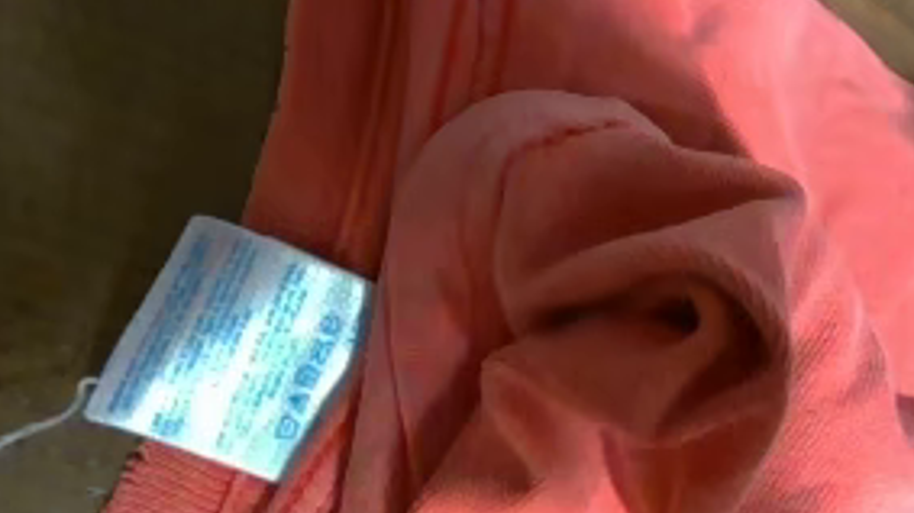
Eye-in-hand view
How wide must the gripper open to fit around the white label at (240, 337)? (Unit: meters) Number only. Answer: 0.028
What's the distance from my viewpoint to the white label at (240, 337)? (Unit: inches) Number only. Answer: 5.5
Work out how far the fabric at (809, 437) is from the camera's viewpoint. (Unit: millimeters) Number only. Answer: 136
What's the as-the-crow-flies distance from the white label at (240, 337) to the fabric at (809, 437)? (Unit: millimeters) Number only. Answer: 76
